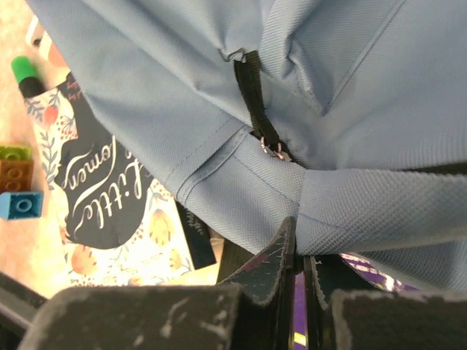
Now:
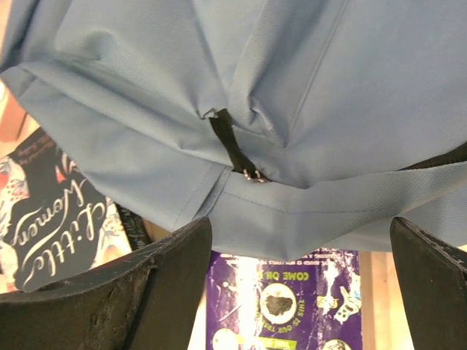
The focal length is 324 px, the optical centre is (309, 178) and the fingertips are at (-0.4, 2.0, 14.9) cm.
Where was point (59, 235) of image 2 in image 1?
[107, 186]
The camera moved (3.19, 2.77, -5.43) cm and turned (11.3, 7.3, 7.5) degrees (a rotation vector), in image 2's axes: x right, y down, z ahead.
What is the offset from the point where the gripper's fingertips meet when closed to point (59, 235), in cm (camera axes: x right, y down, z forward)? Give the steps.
Match in image 1: (107, 186)
Lens distortion: small
With the camera's turn undone = (107, 186) rotated by (-11.3, -7.3, -7.5) degrees = (43, 288)
Parallax in y = 288 − 235 = 53 px
Pixels from centre = 288 − 178 = 110 px
Depth = (focal length × move down − pixels from centre × move ahead) / parallax = (324 × 2.77 − 110 × (-5.43)) / 53 = (897.48 − (-597.3)) / 53 = 1494.78 / 53 = 28.2 cm
Right of the camera ≈ -22.1 cm
Down from the camera ≈ 5.0 cm
From the fingertips = (right, down, depth) − fingertips = (-22.1, 5.0, 28.2) − (-0.4, 2.0, 14.9) = (-21.7, 3.0, 13.3) cm
Between the fingers? no
